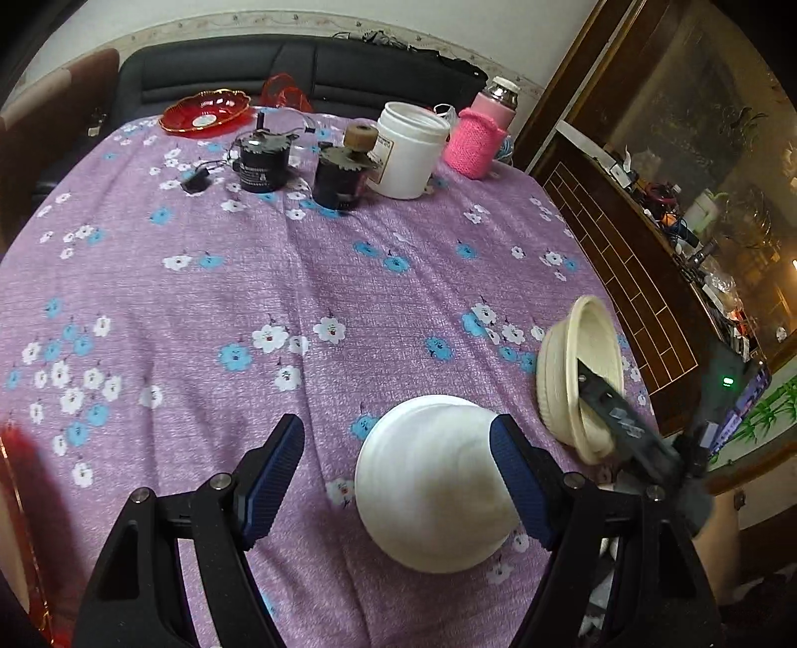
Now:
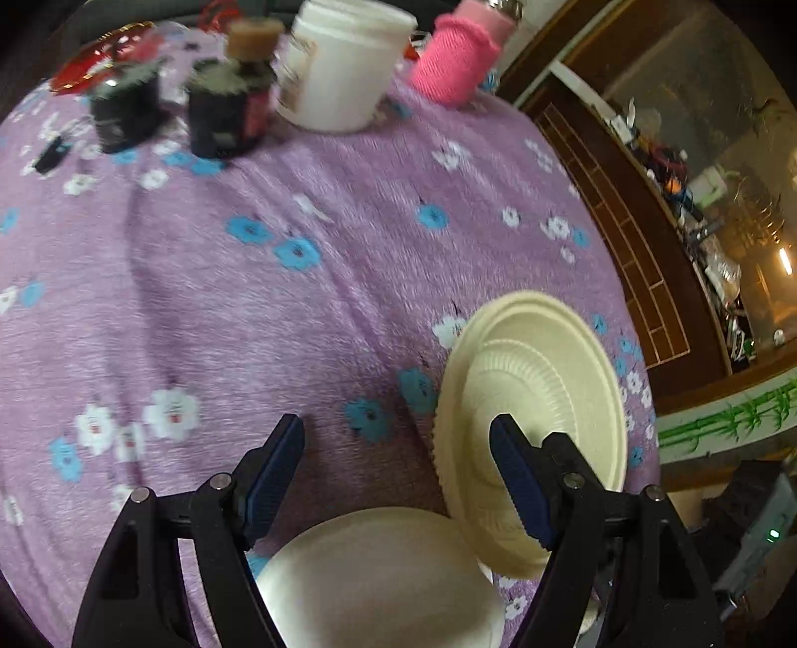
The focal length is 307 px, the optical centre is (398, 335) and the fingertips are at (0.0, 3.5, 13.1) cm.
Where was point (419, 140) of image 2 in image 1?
[455, 204]
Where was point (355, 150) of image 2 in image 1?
[416, 211]
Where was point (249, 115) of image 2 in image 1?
[358, 184]
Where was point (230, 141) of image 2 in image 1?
[348, 199]
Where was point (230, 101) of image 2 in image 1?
[347, 174]
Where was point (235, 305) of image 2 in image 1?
[365, 285]
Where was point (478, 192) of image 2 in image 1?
[495, 237]
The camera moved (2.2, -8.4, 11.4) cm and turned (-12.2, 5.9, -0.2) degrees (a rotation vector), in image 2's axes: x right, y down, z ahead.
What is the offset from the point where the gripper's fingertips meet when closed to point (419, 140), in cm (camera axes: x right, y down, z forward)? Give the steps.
Same point in image 1: (455, 204)
Lens distortion: too large to triangulate
Estimated depth ≈ 23.5 cm
Right of the camera ≈ 1.9 cm
Down from the camera ≈ -17.6 cm
Offset = (right, down, depth) - fingertips = (1.9, -17.6, 23.5) - (0.0, 3.5, 13.1) = (1.9, -21.1, 10.4) cm
Is that point where the fingertips would close? no
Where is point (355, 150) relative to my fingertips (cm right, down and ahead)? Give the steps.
Same point in image 1: (416, 211)
Lens distortion: too large to triangulate
Estimated depth ≈ 19.7 cm
Right of the camera ≈ -3.2 cm
Down from the camera ≈ -13.8 cm
Offset = (right, down, depth) - fingertips = (-3.2, -13.8, 19.7) - (0.0, 3.5, 13.1) = (-3.2, -17.3, 6.6) cm
Is that point where the fingertips would close? no
